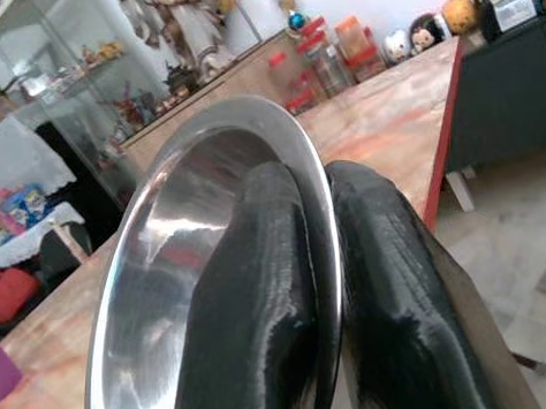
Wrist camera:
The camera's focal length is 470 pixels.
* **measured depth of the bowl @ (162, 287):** 18.4 cm
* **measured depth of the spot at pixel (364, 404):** 6.8 cm
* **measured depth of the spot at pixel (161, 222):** 18.5 cm
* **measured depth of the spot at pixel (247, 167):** 14.8 cm
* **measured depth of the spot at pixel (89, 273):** 102.7 cm
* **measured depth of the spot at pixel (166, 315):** 18.2 cm
